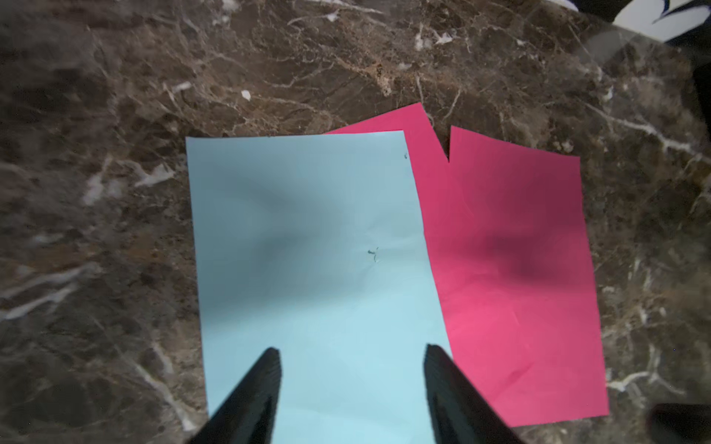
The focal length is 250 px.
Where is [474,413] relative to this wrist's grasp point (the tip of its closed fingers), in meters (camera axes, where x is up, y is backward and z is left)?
(0.004, 0.032, -0.032)

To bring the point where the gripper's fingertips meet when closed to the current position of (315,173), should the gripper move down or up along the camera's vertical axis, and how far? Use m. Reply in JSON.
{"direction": "up", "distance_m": 0.077}

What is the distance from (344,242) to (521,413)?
17.4cm

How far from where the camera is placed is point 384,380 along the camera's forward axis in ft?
0.514

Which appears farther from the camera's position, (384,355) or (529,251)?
(529,251)

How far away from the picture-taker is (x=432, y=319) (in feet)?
0.567

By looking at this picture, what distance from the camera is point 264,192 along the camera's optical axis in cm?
15.8

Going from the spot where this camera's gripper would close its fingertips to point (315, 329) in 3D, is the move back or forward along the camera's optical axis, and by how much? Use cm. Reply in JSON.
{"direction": "forward", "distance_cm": 5.6}

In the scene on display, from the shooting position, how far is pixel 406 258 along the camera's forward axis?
17.6cm

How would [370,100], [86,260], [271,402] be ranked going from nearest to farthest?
1. [271,402]
2. [86,260]
3. [370,100]

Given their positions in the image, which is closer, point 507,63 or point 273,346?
point 273,346

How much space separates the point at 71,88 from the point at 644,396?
47.1 cm

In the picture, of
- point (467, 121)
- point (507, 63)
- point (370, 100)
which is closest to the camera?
point (370, 100)

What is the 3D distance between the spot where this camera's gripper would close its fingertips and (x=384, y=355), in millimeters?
76

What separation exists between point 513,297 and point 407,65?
0.197 metres

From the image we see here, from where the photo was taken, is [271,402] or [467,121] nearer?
[271,402]

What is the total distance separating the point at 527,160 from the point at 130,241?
30.2cm

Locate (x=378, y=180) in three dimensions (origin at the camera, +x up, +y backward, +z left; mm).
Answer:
(24, -181, -21)

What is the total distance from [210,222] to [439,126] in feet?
0.601

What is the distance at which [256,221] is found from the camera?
0.503ft

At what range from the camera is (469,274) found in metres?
0.188

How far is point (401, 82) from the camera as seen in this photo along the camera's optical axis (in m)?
0.205

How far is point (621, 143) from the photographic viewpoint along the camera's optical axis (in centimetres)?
27.5

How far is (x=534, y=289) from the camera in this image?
203 millimetres

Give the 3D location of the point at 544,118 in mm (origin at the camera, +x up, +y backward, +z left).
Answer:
(90, -246, -193)

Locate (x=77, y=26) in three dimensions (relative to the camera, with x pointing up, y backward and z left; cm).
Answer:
(10.4, -14.6, 16.0)

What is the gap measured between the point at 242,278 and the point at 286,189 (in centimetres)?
5.7
